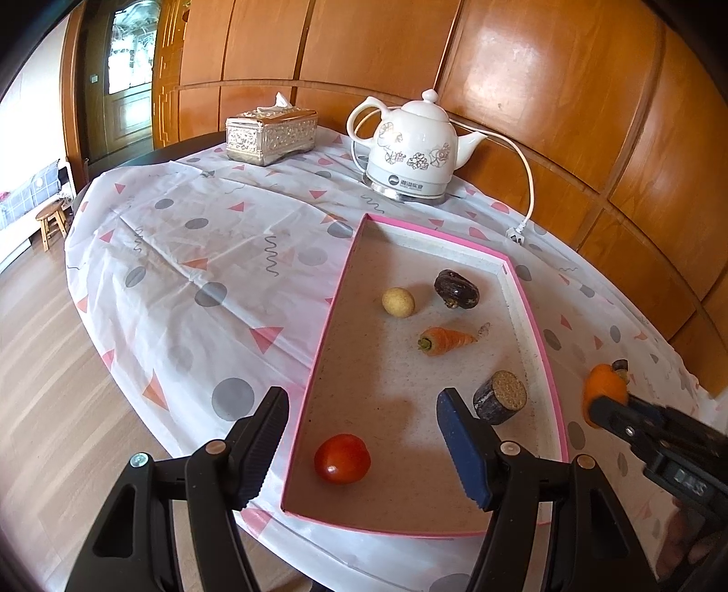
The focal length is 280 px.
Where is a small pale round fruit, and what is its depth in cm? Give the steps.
Location: (398, 301)
Edge pixels: (381, 302), (414, 302)
Apparent size = 414 - 381 = 33 px
True size ≈ 2.7 cm
Depth = focal length * true size / apparent size = 280 * 2.7 / 33 = 22.9 cm
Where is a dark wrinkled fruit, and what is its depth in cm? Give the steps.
Location: (453, 288)
Edge pixels: (436, 278), (475, 305)
Apparent size = sqrt((475 - 436)^2 + (305 - 278)^2) = 47 px
True size ≈ 4.4 cm
Depth = focal length * true size / apparent size = 280 * 4.4 / 47 = 26.2 cm
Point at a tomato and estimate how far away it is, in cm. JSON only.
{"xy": [342, 461], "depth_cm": 12.9}
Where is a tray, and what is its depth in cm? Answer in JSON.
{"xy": [372, 387], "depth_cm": 19.0}
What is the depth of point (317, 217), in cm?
32.5
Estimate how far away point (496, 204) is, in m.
0.458
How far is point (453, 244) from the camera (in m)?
0.313
